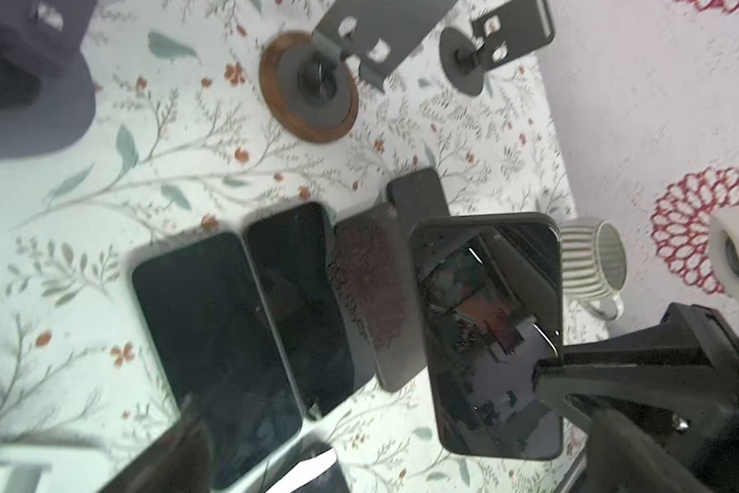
Q1. If we cropped this photo down to only its left half, would the ribbed white mug still be in it?
a. yes
b. no
A1. b

Q2. Knock the ribbed white mug into the phone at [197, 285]: which way does the phone go on camera, left or right?
a. right
b. left
A2. b

Q3. If I poke the phone on its right side, will it slide toward the centre of the photo?
a. yes
b. no
A3. b

Q4. If the phone and the ribbed white mug were towed in a line straight toward the camera, would the ribbed white mug be in front?
a. yes
b. no
A4. b

Q5. Does `assert z(the ribbed white mug) >= z(the phone)` pass, with z the distance along the camera's optical axis?
a. yes
b. no
A5. a

